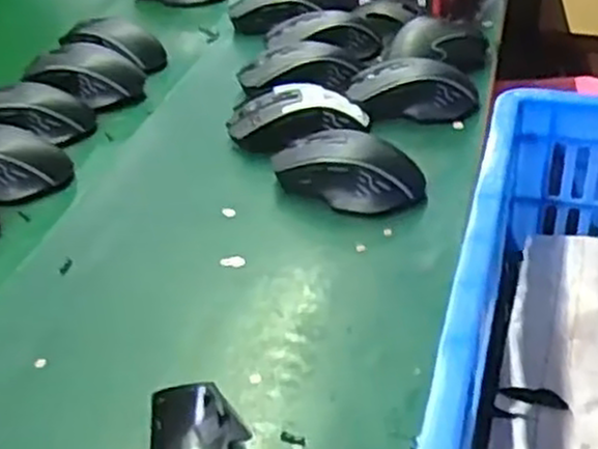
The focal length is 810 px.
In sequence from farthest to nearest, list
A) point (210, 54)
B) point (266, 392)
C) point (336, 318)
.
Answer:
point (210, 54) → point (336, 318) → point (266, 392)

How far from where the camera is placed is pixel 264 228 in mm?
588

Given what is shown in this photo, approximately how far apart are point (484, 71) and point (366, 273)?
344 mm

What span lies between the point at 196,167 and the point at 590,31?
107.9 centimetres

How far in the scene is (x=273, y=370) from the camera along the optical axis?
47.4cm

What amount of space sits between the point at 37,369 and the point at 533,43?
48.79 inches

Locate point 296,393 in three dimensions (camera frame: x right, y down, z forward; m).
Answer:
(-0.001, 0.096, 0.458)

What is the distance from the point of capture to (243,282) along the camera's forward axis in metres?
0.54

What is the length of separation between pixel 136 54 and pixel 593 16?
0.98 m

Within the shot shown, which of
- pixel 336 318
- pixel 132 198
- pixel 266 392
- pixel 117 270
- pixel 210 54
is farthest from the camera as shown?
pixel 210 54

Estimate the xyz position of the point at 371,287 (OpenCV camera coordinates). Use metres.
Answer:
(0.048, 0.042, 0.530)

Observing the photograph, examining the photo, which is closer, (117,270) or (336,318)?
(336,318)

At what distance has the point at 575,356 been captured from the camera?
1.762 feet

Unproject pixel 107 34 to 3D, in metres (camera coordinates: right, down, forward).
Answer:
(-0.187, -0.187, 0.824)

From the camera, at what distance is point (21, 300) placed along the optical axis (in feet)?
1.78

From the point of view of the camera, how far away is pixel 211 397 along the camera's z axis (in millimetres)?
437

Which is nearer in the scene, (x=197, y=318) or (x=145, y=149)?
(x=197, y=318)

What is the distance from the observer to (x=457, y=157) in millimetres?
652

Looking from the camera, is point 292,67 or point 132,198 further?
point 292,67

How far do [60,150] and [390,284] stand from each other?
1.019 ft

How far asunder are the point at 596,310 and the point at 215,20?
56.1cm

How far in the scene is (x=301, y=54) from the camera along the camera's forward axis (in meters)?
0.76

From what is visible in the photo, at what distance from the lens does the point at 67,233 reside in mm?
601
